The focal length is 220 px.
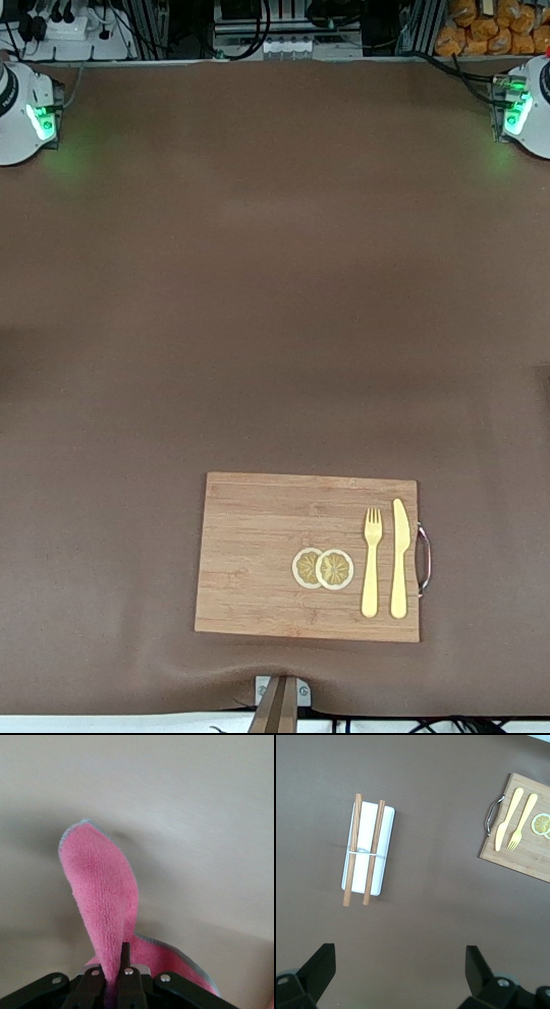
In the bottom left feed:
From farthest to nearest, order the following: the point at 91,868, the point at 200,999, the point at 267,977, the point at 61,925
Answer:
1. the point at 267,977
2. the point at 61,925
3. the point at 91,868
4. the point at 200,999

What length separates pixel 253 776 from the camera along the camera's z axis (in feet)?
0.713

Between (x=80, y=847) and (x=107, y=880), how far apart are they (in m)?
0.031

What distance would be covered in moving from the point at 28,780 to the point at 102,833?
10.5cm

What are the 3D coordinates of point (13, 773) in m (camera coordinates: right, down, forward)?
(-0.117, -0.094, 0.206)

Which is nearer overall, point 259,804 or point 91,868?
point 91,868

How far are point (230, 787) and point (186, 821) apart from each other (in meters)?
0.054

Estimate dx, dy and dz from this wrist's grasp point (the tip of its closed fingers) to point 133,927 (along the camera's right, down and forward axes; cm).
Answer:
(1.1, -1.6, 1.6)

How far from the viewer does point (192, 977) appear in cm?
14.8

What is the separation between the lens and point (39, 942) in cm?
23.7

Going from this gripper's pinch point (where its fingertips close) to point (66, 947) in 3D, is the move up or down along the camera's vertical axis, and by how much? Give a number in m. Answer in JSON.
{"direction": "down", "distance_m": 0.022}

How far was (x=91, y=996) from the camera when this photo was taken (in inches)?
3.54

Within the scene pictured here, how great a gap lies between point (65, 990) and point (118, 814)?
16.1 cm

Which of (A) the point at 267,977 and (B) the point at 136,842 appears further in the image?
(A) the point at 267,977

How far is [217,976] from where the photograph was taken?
25.4cm

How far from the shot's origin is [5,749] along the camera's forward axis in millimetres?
202

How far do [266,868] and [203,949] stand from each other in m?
0.111

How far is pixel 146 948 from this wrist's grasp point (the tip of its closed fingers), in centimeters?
2.9

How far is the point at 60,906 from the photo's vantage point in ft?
0.757

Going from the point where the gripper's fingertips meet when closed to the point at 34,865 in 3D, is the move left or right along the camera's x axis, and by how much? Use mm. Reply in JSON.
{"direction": "left", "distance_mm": 91}

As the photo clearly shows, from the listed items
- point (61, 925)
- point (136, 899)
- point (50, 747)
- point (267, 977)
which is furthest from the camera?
point (267, 977)

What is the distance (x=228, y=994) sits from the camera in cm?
25.9

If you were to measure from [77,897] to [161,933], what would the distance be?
13.4 cm

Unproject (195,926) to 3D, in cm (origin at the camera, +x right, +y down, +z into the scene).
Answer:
(6.4, 6.0, 24.2)

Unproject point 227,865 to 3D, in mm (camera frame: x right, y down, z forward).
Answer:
(94, -6, 232)

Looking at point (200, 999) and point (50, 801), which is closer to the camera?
point (200, 999)

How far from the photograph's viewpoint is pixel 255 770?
0.216 metres
